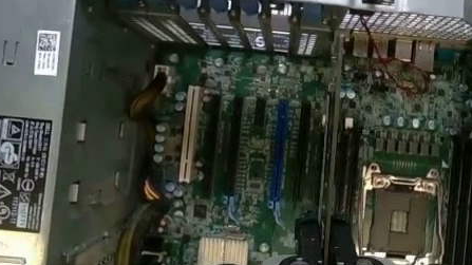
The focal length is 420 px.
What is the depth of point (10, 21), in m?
0.236
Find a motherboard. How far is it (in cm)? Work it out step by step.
Pixel: (242, 135)
Opposite edges: (151, 167), (450, 168)
Apparent size = √((450 − 151)² + (168 − 167)²) = 299 px
Real size ≈ 27.4 cm
Depth = focal length × real size ÷ apparent size = 420 × 27.4 ÷ 299 = 38.5 cm
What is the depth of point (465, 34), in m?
0.328
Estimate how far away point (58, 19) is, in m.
0.237
